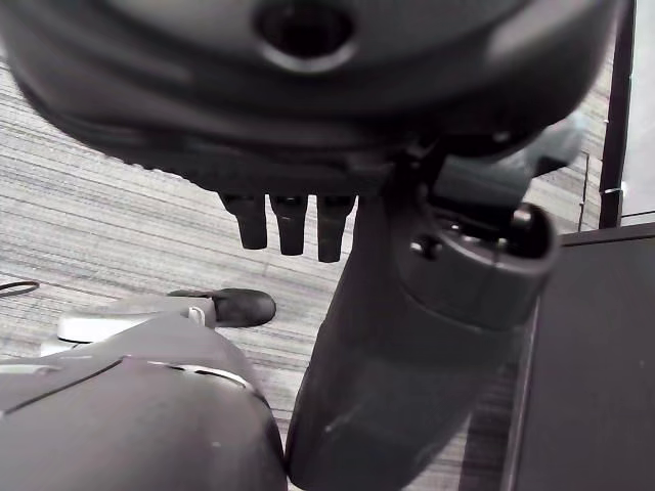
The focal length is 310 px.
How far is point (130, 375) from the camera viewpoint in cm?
13.2

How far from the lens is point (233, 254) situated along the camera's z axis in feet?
1.964

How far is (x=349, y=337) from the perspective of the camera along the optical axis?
82mm

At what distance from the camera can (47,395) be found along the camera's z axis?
0.110 metres

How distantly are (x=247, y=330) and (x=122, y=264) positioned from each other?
0.256m

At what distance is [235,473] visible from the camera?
116mm

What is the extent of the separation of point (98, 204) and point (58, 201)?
0.062m

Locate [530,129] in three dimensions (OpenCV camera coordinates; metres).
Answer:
(0.031, -0.020, 0.046)

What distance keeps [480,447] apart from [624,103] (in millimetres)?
1044

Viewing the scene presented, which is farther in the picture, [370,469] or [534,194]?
[534,194]

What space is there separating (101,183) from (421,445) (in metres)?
0.658

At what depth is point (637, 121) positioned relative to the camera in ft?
2.717

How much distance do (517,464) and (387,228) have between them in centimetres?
55.1

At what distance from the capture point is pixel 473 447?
2.383 ft

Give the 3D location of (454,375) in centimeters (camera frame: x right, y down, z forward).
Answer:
(3.0, 2.7, 7.1)

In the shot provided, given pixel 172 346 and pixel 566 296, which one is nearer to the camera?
pixel 172 346

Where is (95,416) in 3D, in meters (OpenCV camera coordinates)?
(-0.079, 0.054, 0.104)

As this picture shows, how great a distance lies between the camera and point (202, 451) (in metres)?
0.112

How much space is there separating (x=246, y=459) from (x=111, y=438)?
0.052m

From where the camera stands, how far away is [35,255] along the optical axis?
52.0 cm

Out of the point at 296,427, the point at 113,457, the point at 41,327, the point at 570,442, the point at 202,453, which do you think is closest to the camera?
the point at 113,457

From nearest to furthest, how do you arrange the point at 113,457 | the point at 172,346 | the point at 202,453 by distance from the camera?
the point at 113,457 → the point at 202,453 → the point at 172,346

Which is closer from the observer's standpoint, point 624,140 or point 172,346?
point 172,346
